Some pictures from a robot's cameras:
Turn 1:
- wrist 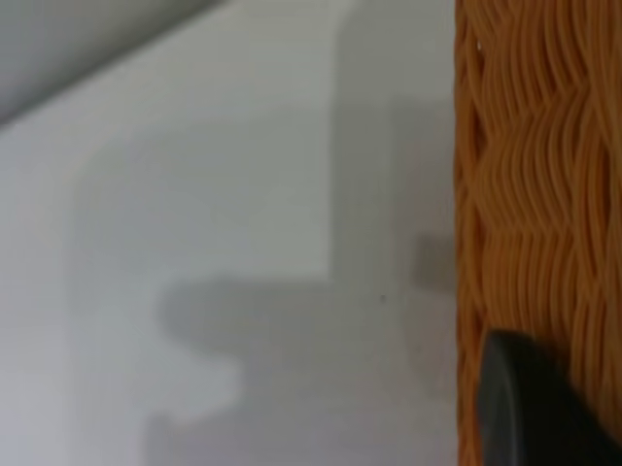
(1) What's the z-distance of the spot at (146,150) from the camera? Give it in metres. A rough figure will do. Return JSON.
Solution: {"result_m": 0.28}
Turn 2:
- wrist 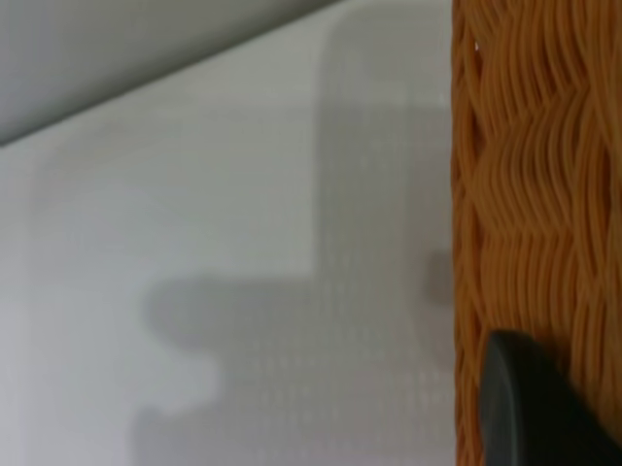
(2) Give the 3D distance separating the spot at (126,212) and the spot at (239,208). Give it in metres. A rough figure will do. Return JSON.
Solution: {"result_m": 0.05}
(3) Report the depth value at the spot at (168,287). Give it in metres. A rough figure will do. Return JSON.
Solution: {"result_m": 0.29}
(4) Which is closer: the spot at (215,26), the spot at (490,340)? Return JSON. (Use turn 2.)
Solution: {"result": "spot at (490,340)"}
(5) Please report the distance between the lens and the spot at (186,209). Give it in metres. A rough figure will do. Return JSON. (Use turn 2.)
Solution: {"result_m": 0.29}
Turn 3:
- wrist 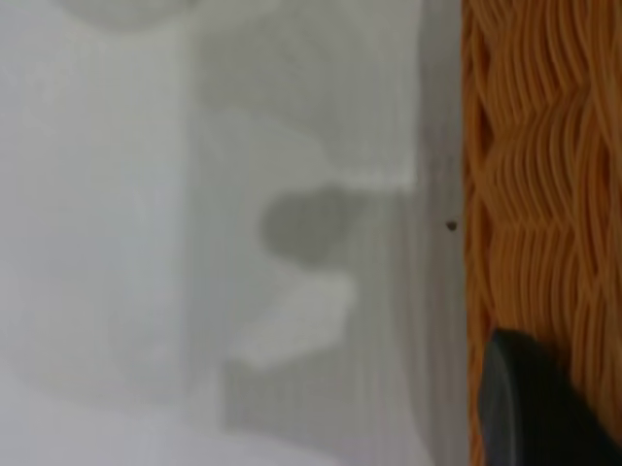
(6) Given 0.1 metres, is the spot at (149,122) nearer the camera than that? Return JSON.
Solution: {"result": false}
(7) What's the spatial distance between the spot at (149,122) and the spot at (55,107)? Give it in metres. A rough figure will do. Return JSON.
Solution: {"result_m": 0.04}
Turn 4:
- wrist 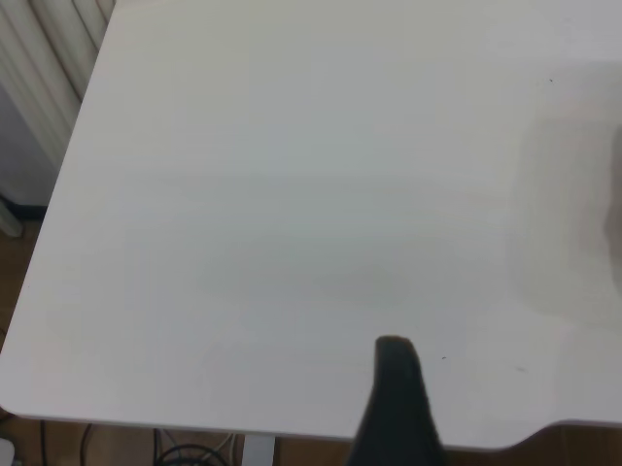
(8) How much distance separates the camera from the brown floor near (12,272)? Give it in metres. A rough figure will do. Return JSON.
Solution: {"result_m": 1.41}
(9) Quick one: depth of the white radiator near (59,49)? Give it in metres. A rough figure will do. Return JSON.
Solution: {"result_m": 0.72}
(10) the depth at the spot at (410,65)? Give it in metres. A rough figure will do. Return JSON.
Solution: {"result_m": 0.62}
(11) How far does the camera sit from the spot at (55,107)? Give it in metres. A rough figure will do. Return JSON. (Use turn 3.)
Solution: {"result_m": 0.24}
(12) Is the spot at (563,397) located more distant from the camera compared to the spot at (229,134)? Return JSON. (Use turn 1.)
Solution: {"result": false}
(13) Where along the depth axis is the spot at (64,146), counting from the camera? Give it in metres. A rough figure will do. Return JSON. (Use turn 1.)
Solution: {"result_m": 0.28}
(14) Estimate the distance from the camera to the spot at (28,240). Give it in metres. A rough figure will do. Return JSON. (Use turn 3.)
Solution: {"result_m": 0.24}
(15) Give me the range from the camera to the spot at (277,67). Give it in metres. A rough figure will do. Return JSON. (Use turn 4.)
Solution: {"result_m": 0.63}
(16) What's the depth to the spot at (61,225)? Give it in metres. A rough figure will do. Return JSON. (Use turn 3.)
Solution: {"result_m": 0.24}
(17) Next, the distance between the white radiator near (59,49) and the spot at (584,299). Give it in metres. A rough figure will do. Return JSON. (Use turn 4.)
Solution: {"result_m": 0.64}
